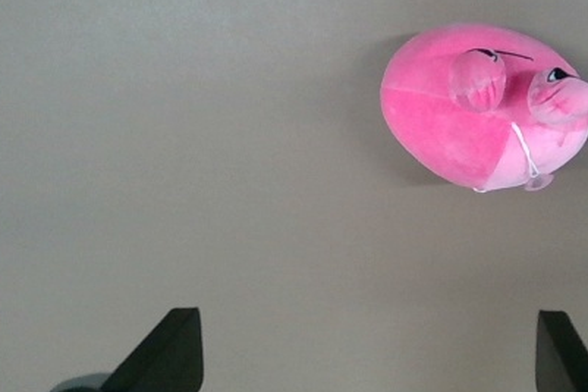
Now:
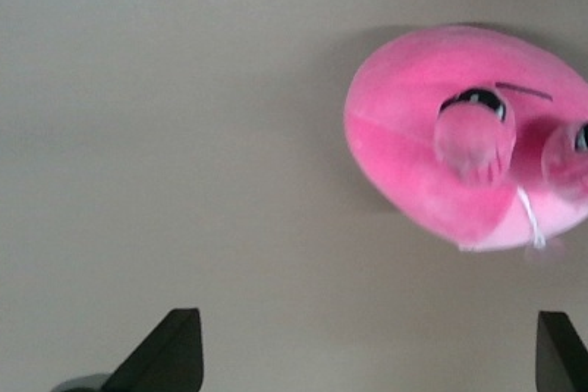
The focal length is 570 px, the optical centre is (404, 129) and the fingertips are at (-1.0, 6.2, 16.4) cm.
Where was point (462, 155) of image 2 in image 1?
[468, 83]
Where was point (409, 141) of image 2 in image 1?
[431, 98]
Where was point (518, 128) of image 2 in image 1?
[509, 78]
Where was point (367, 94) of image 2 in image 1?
[398, 71]
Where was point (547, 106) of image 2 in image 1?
[529, 64]
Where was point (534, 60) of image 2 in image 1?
[520, 38]
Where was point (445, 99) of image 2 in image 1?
[455, 58]
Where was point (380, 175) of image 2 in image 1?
[409, 134]
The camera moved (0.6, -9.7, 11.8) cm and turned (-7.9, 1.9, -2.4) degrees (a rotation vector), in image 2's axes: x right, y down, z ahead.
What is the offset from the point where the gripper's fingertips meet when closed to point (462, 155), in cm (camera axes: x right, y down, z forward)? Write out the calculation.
In image 1: (468, 83)
Lens distortion: small
With the camera's turn undone = (468, 83) rotated by (7.9, -1.9, 2.4) degrees = (454, 5)
Disparity in y = 5 - 155 = -150 px
Pixels from centre = 5 - 129 = -124 px
Depth = (focal length × move down - pixels from centre × move ahead) / disparity = (570 × (-9.7) - (-124) × 11.8) / (-150) = (-5529 - (-1463.2)) / (-150) = -4065.8 / (-150) = 27.1 cm
Right of the camera = (x - centre x) × depth / focal length = (462 - 404) × 27.1 / 570 = 2.8 cm
Down from the camera = (y - centre y) × depth / focal length = (155 - 129) × 27.1 / 570 = 1.2 cm
Offset = (right, down, depth) - fingertips = (2.8, 1.2, 27.1) - (-1.0, 6.2, 16.4) = (3.8, -5.0, 10.7) cm
Between the fingers? no
